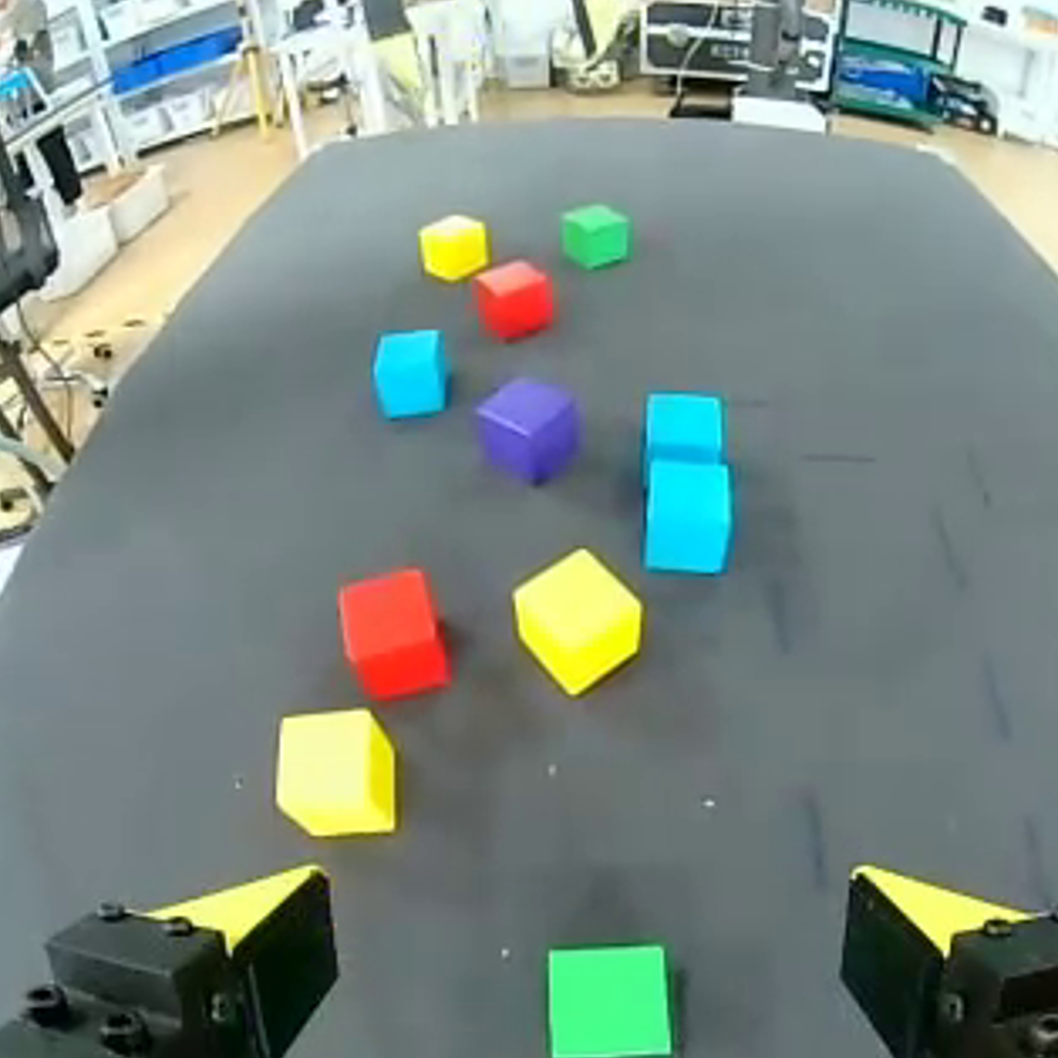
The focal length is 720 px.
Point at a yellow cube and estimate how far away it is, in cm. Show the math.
Location: (581, 621)
Endpoints: (540, 578), (619, 665)
Apparent size = √((619 - 540)² + (665 - 578)²) = 118 px
True size ≈ 4.0 cm
Distance from the camera = focal length · true size / apparent size = 720 · 4.0 / 118 = 24.4 cm
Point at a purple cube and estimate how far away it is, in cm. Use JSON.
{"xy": [530, 419], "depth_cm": 28.1}
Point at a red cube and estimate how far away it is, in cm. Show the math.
Location: (385, 618)
Endpoints: (377, 577), (407, 695)
Apparent size = √((407 - 377)² + (695 - 577)²) = 122 px
True size ≈ 4.2 cm
Distance from the camera = focal length · true size / apparent size = 720 · 4.2 / 122 = 24.8 cm
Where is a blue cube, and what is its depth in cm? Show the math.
Location: (685, 493)
Endpoints: (687, 463), (687, 571)
Apparent size = 571 - 463 = 108 px
True size ≈ 4.1 cm
Distance from the camera = focal length · true size / apparent size = 720 · 4.1 / 108 = 27.3 cm
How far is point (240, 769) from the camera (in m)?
0.23
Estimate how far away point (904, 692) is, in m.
0.25
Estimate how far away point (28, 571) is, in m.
0.28
